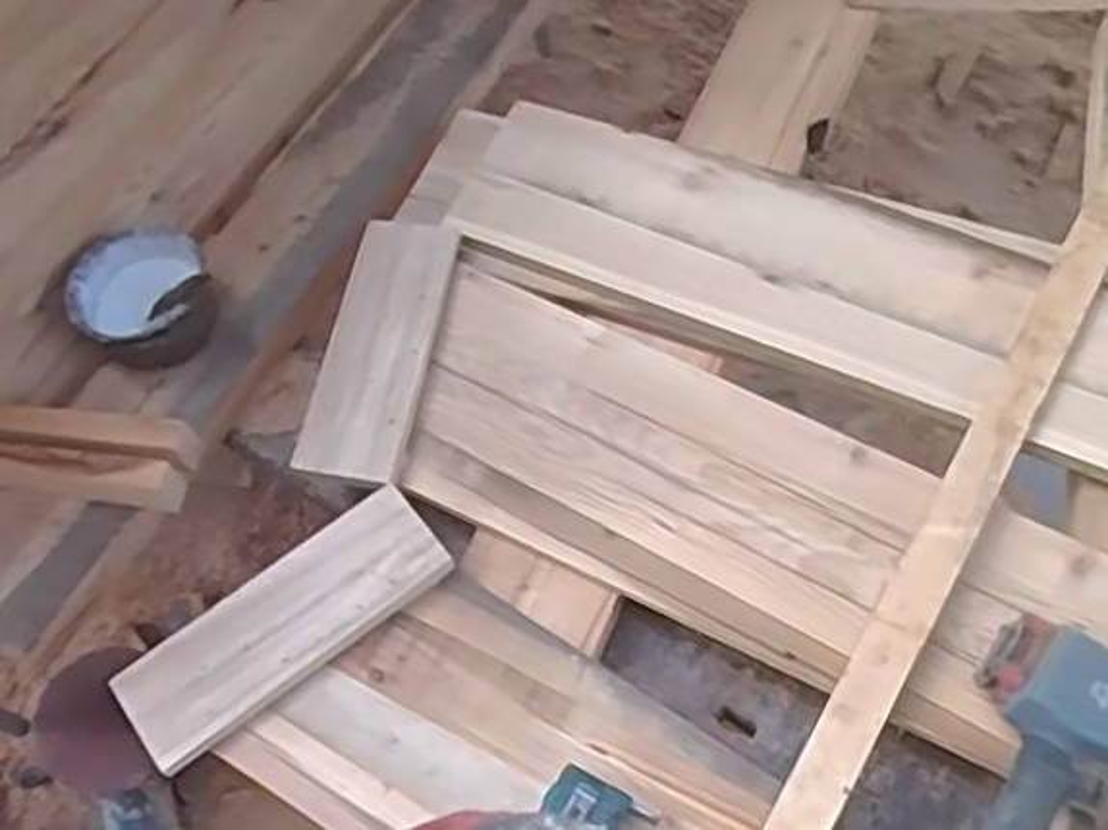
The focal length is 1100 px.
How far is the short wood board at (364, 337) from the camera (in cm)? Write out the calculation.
Edges: (417, 224), (343, 479)
True size ≈ 26.0 cm
Apparent size = √((417 − 343)² + (479 − 224)²) = 266 px
Distance = focal length × true size / apparent size = 1100 × 26.0 / 266 = 107.5 cm
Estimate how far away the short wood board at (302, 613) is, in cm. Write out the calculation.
Edges: (134, 731), (425, 523)
True size ≈ 31.0 cm
Apparent size = √((425 − 134)² + (731 − 523)²) = 358 px
Distance = focal length × true size / apparent size = 1100 × 31.0 / 358 = 95.3 cm
